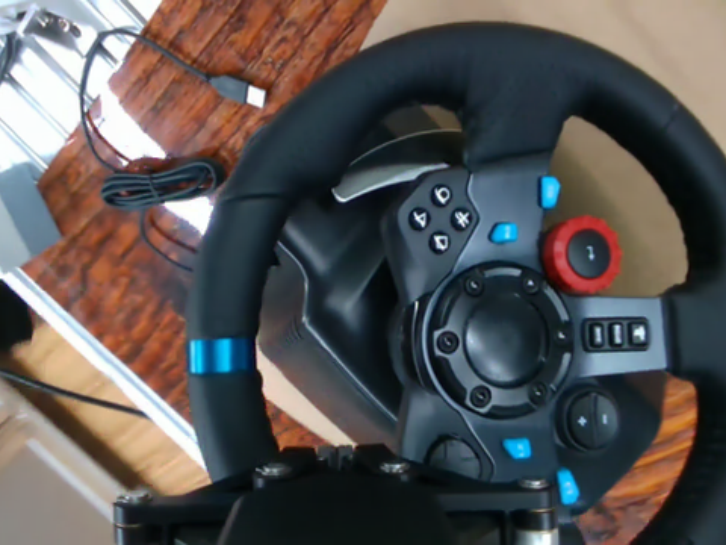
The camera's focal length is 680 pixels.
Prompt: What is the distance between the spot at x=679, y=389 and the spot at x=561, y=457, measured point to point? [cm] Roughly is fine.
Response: 22 cm

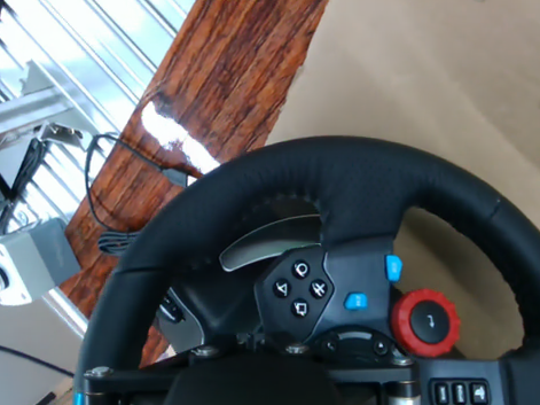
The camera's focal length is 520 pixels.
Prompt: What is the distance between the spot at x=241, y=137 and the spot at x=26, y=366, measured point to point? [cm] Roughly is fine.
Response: 190 cm

